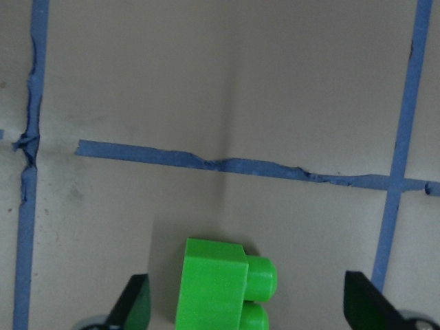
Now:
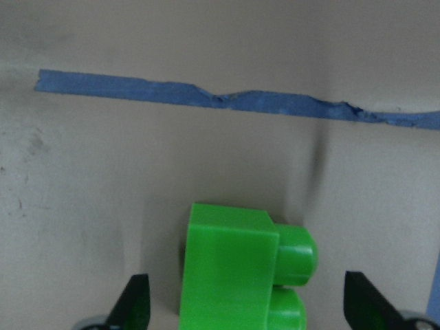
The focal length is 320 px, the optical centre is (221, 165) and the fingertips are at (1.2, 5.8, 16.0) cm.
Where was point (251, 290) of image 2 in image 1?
[228, 304]
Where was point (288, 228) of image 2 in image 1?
[255, 259]
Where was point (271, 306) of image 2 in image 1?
[242, 316]
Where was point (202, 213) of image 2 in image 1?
[194, 246]
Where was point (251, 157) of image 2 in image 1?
[231, 204]
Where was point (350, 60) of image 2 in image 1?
[303, 138]
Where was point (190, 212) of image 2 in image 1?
[185, 245]
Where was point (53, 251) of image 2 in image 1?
[79, 272]
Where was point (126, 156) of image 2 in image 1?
[139, 202]
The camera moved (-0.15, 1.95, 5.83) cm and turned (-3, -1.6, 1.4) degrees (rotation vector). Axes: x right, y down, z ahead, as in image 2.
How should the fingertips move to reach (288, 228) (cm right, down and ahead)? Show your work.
Same point in image 1: (255, 259)
Lens distortion: small
Corrected for the turn = (255, 259) rotated by (3, 1.6, -1.4) degrees = (266, 240)
Parallax in x = 266 − 288 = -22 px
Pixels from centre = 266 − 221 = 45 px
Depth = (focal length × move right − pixels from centre × move ahead) ÷ parallax = (320 × (-0.15) − 45 × 5.83) ÷ (-22) = (-48 − 262.35) ÷ (-22) = -310.35 ÷ (-22) = 14.1 cm
Right of the camera = (x − centre x) × depth ÷ focal length = (288 − 221) × 14.1 ÷ 320 = 3.0 cm
Down from the camera = (y − centre y) × depth ÷ focal length = (228 − 165) × 14.1 ÷ 320 = 2.8 cm
Offset = (right, down, depth) − fingertips = (3.0, 2.8, 14.1) − (1.2, 5.8, 16.0) = (1.8, -3.0, -1.9) cm
If I closed now, would that point be between the fingertips? no
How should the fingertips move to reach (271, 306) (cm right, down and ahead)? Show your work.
Same point in image 1: (242, 316)
Lens distortion: small
Corrected for the turn = (242, 316) rotated by (3, 1.6, -1.4) degrees = (254, 296)
Parallax in x = 254 − 271 = -17 px
Pixels from centre = 254 − 221 = 33 px
Depth = (focal length × move right − pixels from centre × move ahead) ÷ parallax = (320 × (-0.15) − 33 × 5.83) ÷ (-17) = (-48 − 192.39) ÷ (-17) = -240.39 ÷ (-17) = 14.1 cm
Right of the camera = (x − centre x) × depth ÷ focal length = (271 − 221) × 14.1 ÷ 320 = 2.2 cm
Down from the camera = (y − centre y) × depth ÷ focal length = (306 − 165) × 14.1 ÷ 320 = 6.2 cm
Offset = (right, down, depth) − fingertips = (2.2, 6.2, 14.1) − (1.2, 5.8, 16.0) = (1.0, 0.4, -1.9) cm
If I closed now, would that point be between the fingertips? yes
